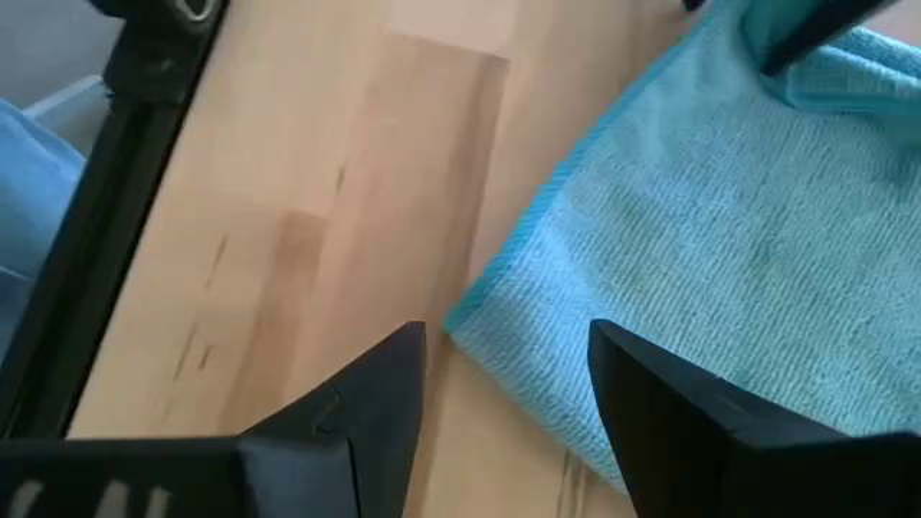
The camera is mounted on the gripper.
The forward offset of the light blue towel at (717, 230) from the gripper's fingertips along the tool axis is 5 centimeters.
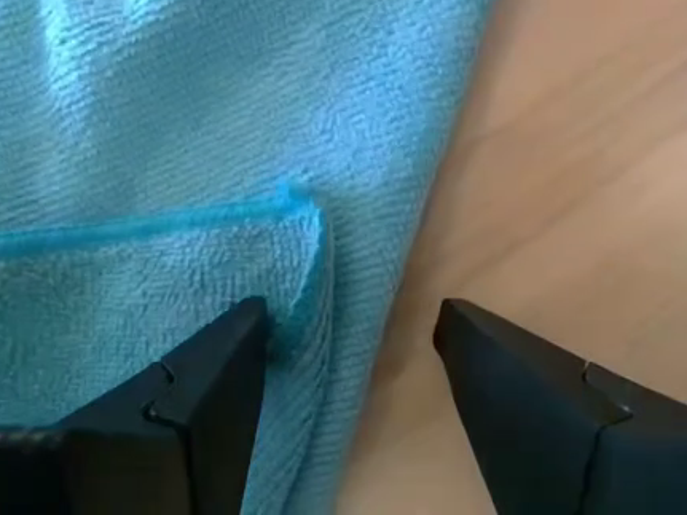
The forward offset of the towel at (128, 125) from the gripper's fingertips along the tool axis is 2 centimeters.
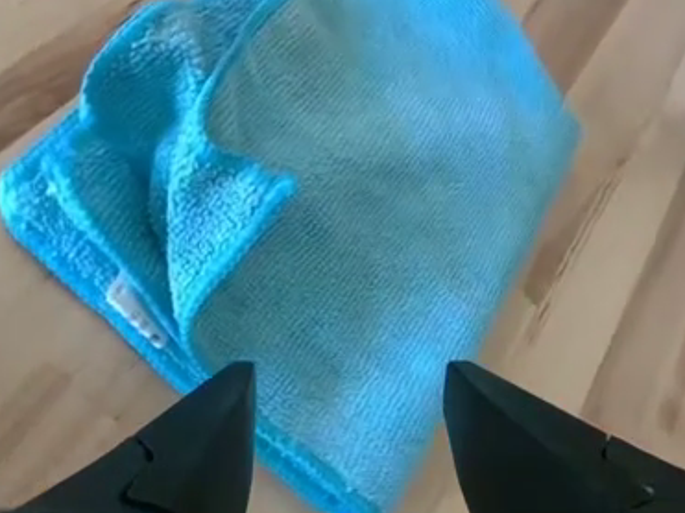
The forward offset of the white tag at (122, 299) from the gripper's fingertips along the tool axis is 4 centimeters.
